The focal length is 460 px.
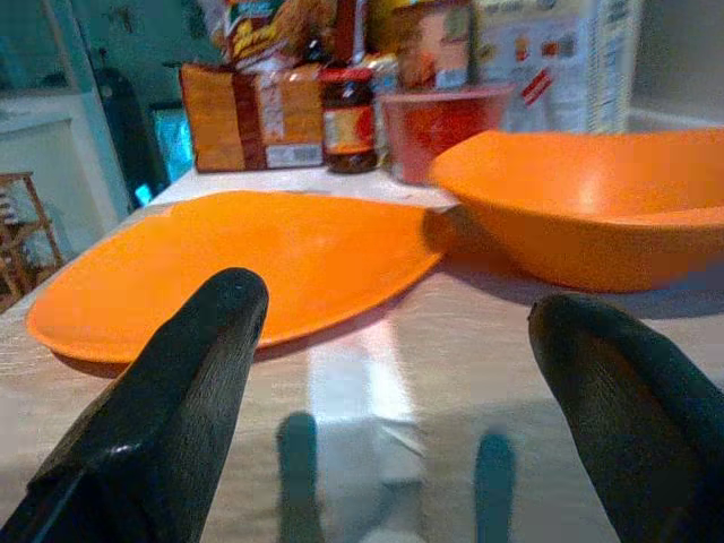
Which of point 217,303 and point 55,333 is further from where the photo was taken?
point 55,333

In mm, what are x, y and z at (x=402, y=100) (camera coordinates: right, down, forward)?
(32, -152, 417)

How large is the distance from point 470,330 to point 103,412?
0.564 ft

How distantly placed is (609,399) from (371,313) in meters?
0.16

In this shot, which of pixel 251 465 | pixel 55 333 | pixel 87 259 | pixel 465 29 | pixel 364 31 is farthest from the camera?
pixel 364 31

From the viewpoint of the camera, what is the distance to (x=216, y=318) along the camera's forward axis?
79 millimetres

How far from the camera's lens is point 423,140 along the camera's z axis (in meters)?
0.43

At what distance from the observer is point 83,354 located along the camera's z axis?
18.7 centimetres

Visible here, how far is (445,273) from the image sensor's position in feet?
0.85

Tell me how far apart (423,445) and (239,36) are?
493 millimetres

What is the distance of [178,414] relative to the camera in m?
0.06

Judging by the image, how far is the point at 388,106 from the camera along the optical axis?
0.43m

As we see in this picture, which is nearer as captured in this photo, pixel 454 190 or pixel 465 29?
pixel 454 190

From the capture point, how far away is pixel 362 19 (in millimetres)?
513

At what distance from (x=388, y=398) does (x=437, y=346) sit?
37mm

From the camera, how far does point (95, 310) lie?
0.24m

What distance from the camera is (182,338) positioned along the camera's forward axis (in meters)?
0.07

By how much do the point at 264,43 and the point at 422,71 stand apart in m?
0.19

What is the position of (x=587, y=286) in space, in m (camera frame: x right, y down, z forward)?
(0.111, 0.009, 0.231)

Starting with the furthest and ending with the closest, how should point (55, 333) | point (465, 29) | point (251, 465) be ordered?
point (465, 29) → point (55, 333) → point (251, 465)

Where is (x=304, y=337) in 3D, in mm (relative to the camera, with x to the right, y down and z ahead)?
(-28, 31, 215)

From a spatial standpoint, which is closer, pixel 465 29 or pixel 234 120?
pixel 465 29

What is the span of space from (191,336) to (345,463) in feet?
0.40
